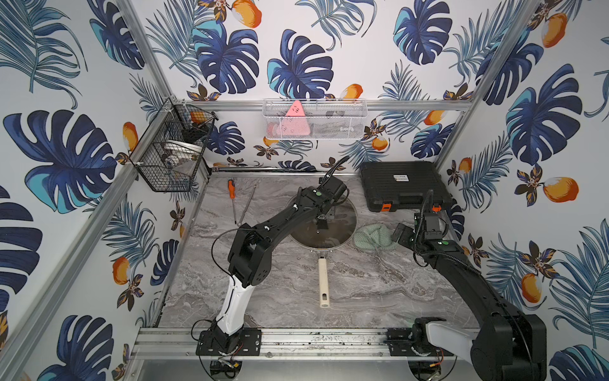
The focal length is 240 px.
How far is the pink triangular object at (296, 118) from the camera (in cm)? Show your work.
Opposite edges: (296, 100), (296, 135)
True size ≈ 13.1 cm
Size in the image = 135 - 100 = 35 px
Distance = focal length × true size / size in the image = 240 × 13.1 / 35 = 89.8 cm
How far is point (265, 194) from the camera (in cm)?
116.5
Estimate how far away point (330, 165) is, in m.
1.257
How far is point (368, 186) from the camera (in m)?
1.121
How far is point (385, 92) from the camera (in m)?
0.922
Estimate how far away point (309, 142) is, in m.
1.120
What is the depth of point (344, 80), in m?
0.887
